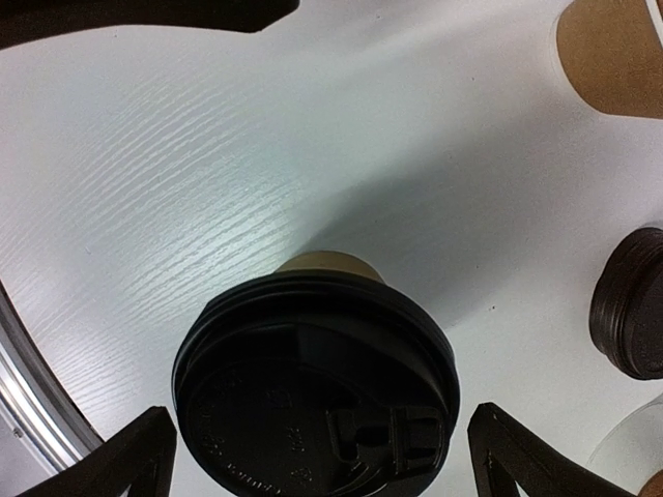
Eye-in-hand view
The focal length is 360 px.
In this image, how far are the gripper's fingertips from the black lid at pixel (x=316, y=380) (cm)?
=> The black lid at pixel (x=316, y=380) lies roughly 2.4 cm from the fingertips.
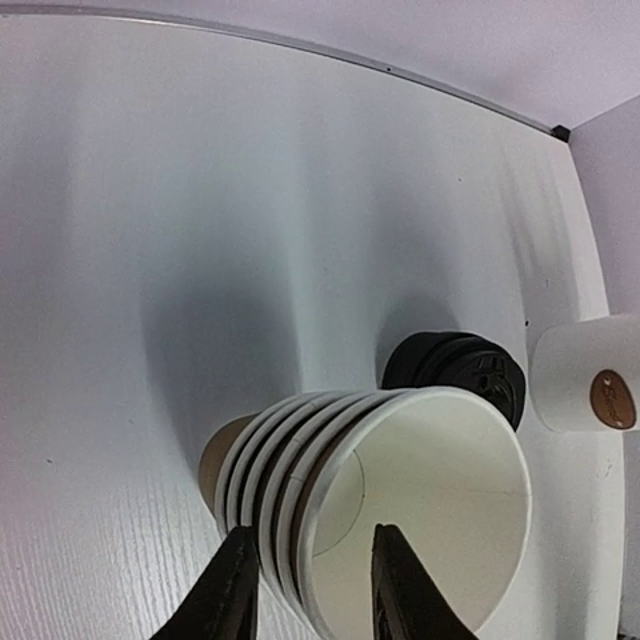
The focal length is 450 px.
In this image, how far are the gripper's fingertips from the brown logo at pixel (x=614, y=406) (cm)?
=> The brown logo at pixel (x=614, y=406) lies roughly 31.9 cm from the fingertips.
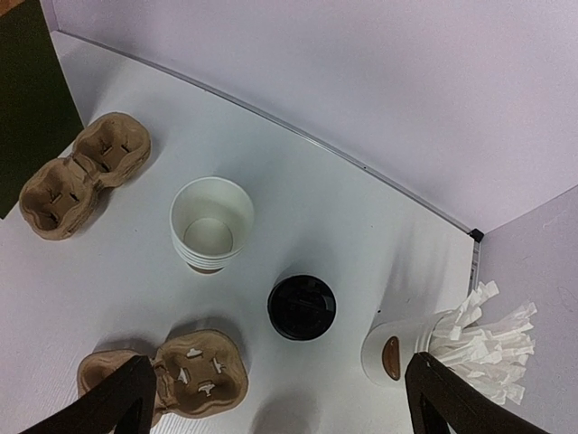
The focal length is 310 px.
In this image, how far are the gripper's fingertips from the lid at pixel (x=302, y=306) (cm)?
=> The lid at pixel (x=302, y=306) lies roughly 31.1 cm from the fingertips.
